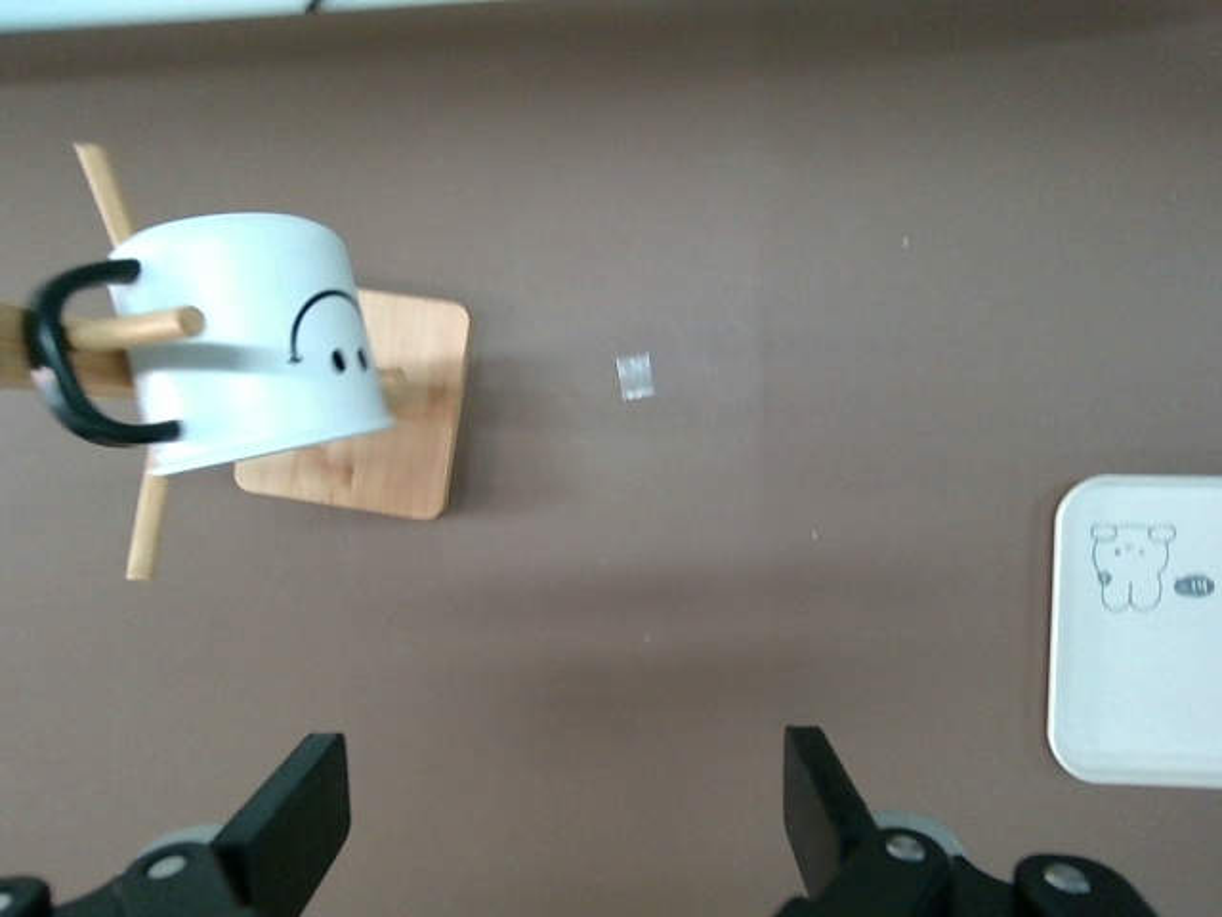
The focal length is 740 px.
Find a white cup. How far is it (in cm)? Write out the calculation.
Position in the image: (277, 377)
Edges: (175, 221), (226, 460)
Size in the image = sqrt((226 - 175)^2 + (460 - 221)^2) = 244 px
Physical size ≈ 8.2 cm
Distance = focal length * physical size / size in the image = 740 * 8.2 / 244 = 24.9 cm
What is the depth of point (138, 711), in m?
0.569
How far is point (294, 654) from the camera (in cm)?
56.1
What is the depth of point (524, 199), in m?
0.540
